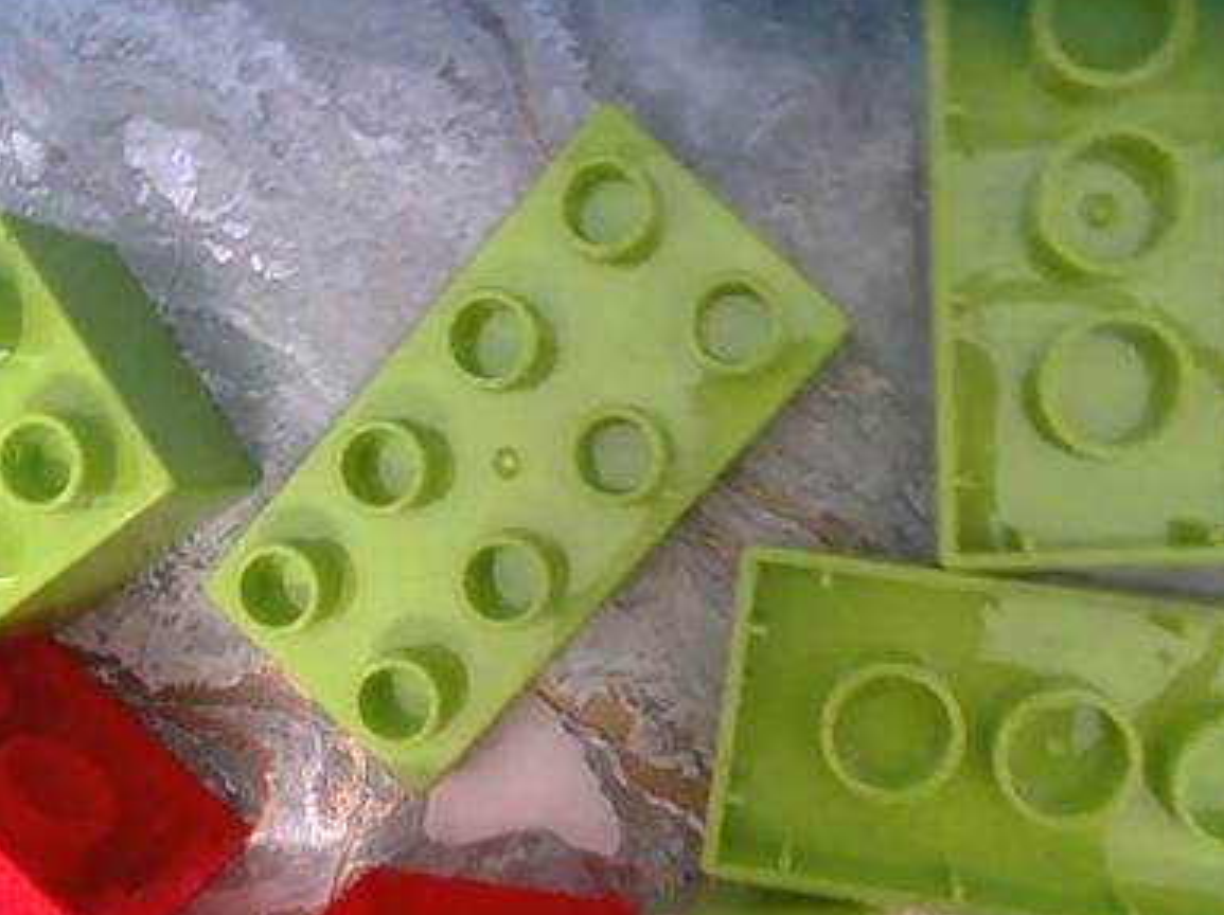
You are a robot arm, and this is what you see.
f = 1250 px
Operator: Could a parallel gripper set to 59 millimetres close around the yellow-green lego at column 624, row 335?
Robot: Yes
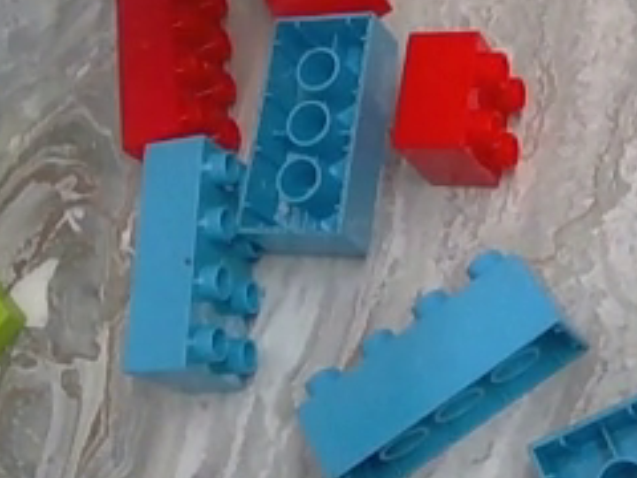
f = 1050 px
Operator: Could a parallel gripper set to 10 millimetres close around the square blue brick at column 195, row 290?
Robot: No
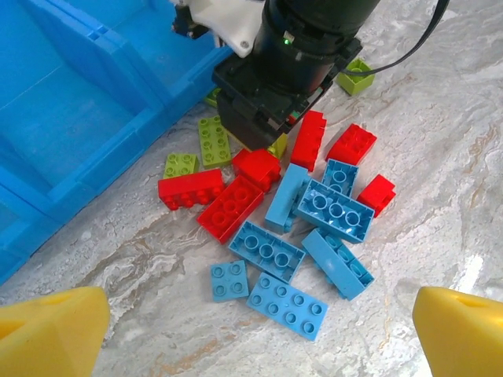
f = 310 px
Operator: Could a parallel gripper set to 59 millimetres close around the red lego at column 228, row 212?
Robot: Yes
